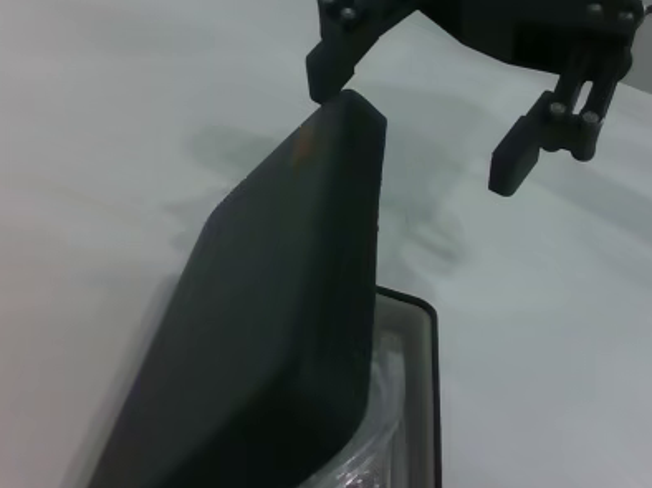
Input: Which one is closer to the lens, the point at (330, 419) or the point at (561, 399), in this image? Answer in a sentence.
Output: In this photo, of the point at (330, 419) and the point at (561, 399), the one closer to the camera is the point at (330, 419).
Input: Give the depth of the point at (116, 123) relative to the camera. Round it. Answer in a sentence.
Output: Relative to the camera, the point at (116, 123) sits at a depth of 42 cm.
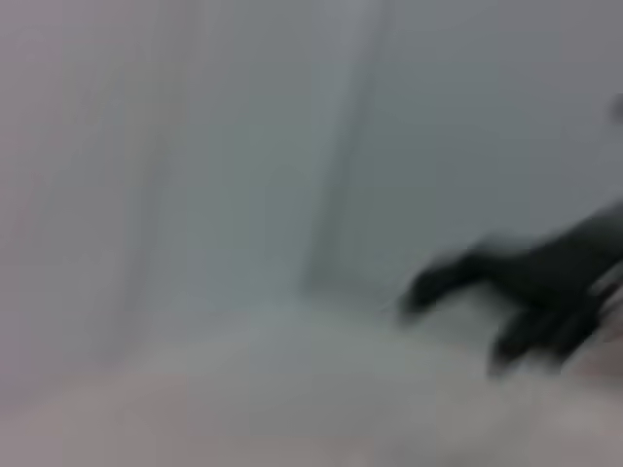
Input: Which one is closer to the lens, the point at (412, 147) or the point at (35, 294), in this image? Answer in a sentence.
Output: In this photo, of the point at (412, 147) and the point at (35, 294), the one closer to the camera is the point at (35, 294).
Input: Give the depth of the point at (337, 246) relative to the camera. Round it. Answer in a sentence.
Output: Relative to the camera, the point at (337, 246) sits at a depth of 88 cm.
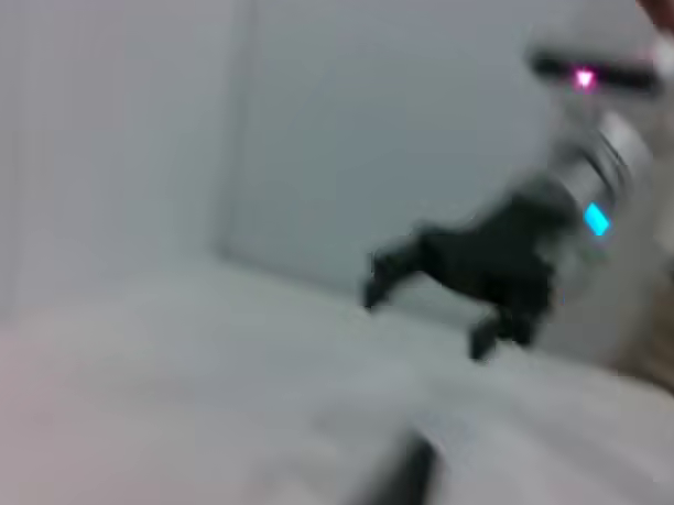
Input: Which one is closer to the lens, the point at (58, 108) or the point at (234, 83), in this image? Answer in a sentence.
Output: In this photo, of the point at (58, 108) and the point at (234, 83), the one closer to the camera is the point at (58, 108).
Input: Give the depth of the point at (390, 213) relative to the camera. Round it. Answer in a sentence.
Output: Relative to the camera, the point at (390, 213) sits at a depth of 86 cm.
